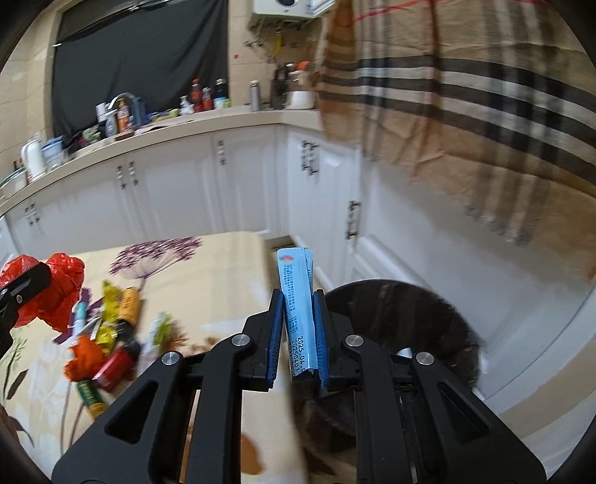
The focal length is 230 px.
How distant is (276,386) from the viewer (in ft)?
0.546

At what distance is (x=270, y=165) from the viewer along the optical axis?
109.9cm

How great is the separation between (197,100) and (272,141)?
77.8cm

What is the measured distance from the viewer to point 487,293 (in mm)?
275

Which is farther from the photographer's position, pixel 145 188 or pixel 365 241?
pixel 145 188

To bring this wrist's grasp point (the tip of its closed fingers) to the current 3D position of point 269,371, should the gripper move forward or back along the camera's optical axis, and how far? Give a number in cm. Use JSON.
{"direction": "back", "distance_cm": 6.1}

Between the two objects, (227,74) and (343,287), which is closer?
(343,287)

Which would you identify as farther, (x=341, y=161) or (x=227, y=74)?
(x=227, y=74)

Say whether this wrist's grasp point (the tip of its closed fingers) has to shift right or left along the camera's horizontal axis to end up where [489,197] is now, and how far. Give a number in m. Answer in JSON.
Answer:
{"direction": "right", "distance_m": 0.240}

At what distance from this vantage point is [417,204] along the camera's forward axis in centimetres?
40.7

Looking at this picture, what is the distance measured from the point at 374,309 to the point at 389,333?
5.7 centimetres

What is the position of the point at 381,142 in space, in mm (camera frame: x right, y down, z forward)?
(153, -181, 380)

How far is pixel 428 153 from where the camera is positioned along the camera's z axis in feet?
0.933

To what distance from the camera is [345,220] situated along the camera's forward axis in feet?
2.283

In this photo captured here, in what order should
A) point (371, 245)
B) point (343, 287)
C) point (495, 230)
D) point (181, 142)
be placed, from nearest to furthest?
point (495, 230) < point (343, 287) < point (371, 245) < point (181, 142)

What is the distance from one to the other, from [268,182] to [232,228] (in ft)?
1.029

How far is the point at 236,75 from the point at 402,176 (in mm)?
1412

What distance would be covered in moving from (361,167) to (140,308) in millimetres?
559

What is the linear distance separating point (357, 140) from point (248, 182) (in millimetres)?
752

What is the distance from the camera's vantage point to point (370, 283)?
1.252 feet

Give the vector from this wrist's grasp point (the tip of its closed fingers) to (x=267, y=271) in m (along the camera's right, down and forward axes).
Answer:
(-0.043, 0.005, 0.166)

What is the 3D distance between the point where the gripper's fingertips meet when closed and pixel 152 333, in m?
0.169

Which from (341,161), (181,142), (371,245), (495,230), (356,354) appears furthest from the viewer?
(181,142)

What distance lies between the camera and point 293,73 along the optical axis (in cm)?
105.1

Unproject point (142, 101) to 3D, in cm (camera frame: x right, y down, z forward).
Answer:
(-108.1, -95.1, 108.5)

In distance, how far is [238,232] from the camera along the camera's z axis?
37.4cm

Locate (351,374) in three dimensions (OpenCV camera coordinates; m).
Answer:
(0.018, 0.045, 0.066)
